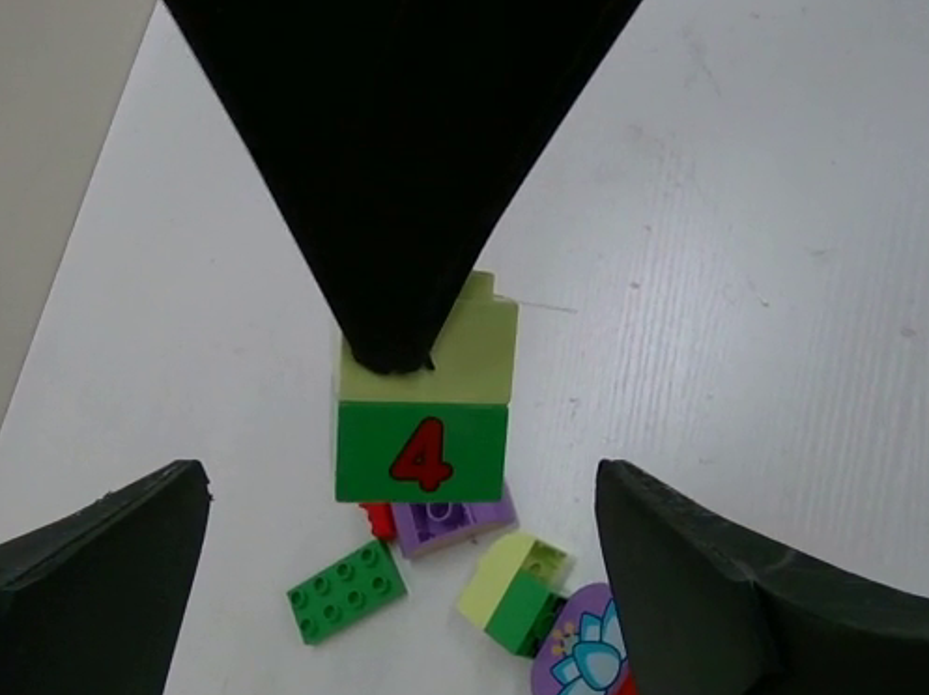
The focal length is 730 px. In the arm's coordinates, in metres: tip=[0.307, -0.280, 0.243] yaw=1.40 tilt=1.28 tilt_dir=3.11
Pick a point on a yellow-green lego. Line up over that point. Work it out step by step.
Yellow-green lego: pixel (516, 553)
Spot straight below the gripper: (395, 476)
Gap right in the picture ~ -0.038 m (measured in the arm's xy plane; from this camera angle, the point appears right of the landing spot)
Gap up in the picture ~ 0.012 m (measured in the arm's xy plane; from this camera angle, the point appears below the landing spot)
Picture right, in the arm's axes = (cos(yaw), sin(yaw)) = (cos(1.40), sin(1.40)) = (0.170, 0.985)
Picture up, in the arm's axes = (-sin(yaw), cos(yaw)) = (-0.985, 0.170)
Move = gap right * picture right + gap up * picture up = -0.038 * (0.170, 0.985) + 0.012 * (-0.985, 0.170) = (-0.018, -0.035) m
New position = tip + move = (0.307, -0.280) + (-0.018, -0.035) = (0.289, -0.315) m
Length of the move = sqrt((-0.018)**2 + (-0.035)**2) = 0.039 m
Lined up to begin with (within 0.02 m)? 0.039 >= 0.02, so no
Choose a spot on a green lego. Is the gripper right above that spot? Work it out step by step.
Green lego: pixel (363, 581)
Spot straight below the gripper: (395, 476)
Gap right in the picture ~ -0.132 m
Gap up in the picture ~ 0.008 m (measured in the arm's xy plane; from this camera angle, the point appears below the landing spot)
Picture right, in the arm's axes = (cos(yaw), sin(yaw)) = (cos(1.40), sin(1.40)) = (0.170, 0.985)
Picture up, in the arm's axes = (-sin(yaw), cos(yaw)) = (-0.985, 0.170)
Move = gap right * picture right + gap up * picture up = -0.132 * (0.170, 0.985) + 0.008 * (-0.985, 0.170) = (-0.030, -0.129) m
New position = tip + move = (0.307, -0.280) + (-0.030, -0.129) = (0.277, -0.409) m
Length of the move = sqrt((-0.030)**2 + (-0.129)**2) = 0.132 m
Lined up (within 0.02 m)? 0.132 >= 0.02, so no
